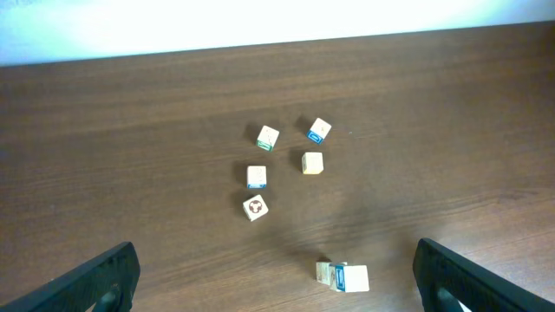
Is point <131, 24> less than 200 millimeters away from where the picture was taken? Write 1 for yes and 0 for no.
0

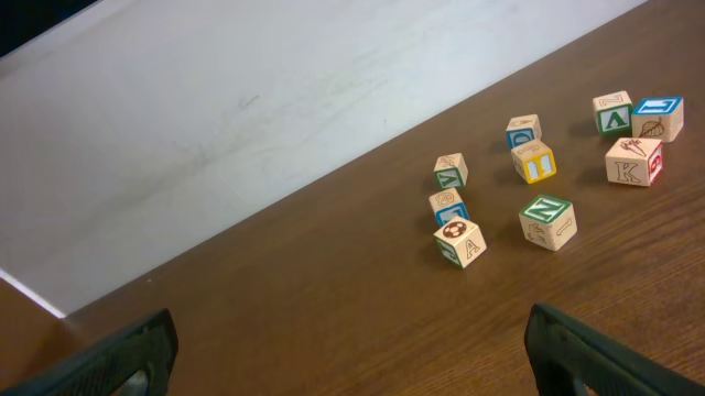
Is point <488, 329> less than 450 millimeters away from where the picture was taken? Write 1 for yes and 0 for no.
1

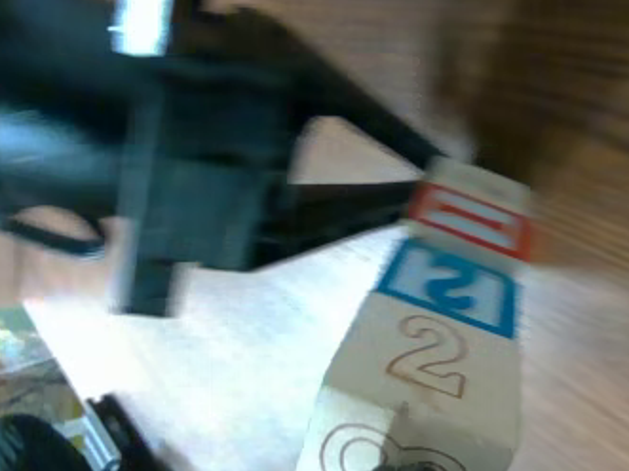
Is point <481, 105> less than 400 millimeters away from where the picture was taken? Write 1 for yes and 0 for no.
1

